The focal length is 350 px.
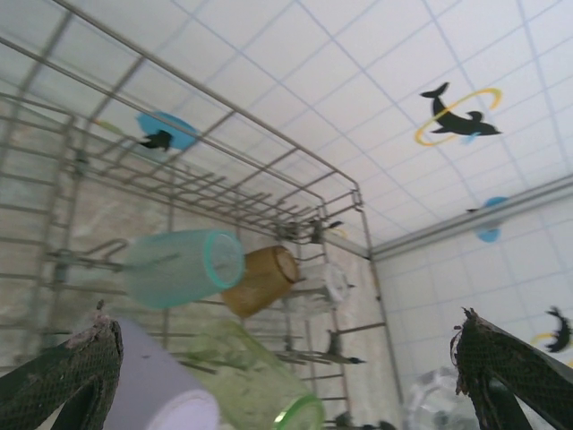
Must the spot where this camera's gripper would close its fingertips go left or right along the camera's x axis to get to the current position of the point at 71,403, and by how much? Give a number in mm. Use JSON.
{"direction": "left", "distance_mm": 52}

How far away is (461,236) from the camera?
0.812 meters

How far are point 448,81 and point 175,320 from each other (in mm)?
458

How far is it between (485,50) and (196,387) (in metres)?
0.472

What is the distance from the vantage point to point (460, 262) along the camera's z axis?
2.616ft

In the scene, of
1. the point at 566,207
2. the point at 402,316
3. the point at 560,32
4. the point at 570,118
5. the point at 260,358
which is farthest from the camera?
the point at 402,316

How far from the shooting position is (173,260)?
314 mm

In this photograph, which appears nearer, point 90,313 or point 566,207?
point 90,313

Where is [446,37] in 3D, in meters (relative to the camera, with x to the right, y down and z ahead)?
(0.184, -0.205, 0.397)

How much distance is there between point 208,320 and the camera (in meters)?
0.455

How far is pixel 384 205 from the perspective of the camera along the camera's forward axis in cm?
73.5

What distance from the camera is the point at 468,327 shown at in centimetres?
9.0

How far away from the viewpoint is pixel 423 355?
78.7 centimetres

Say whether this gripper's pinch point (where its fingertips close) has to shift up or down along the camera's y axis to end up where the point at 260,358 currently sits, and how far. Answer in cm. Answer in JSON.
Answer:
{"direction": "down", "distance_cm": 10.5}

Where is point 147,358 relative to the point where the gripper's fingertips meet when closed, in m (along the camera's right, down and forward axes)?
(-0.101, 0.070, 0.157)

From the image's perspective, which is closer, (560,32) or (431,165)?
(560,32)

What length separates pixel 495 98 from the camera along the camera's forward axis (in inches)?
19.25

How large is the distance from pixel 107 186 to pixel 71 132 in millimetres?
72

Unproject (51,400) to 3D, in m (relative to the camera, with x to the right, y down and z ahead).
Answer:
(-0.046, 0.036, 0.069)

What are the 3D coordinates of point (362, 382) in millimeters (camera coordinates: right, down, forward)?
(146, 314, 662)

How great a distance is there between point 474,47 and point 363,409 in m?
0.599

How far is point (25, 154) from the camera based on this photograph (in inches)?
13.91

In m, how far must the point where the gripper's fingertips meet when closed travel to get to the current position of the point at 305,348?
0.468

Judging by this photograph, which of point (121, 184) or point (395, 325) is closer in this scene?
point (121, 184)

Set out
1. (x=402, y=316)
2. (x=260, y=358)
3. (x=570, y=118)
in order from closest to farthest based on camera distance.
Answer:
(x=260, y=358) → (x=570, y=118) → (x=402, y=316)

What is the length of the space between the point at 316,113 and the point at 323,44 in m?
0.106

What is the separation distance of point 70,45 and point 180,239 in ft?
0.799
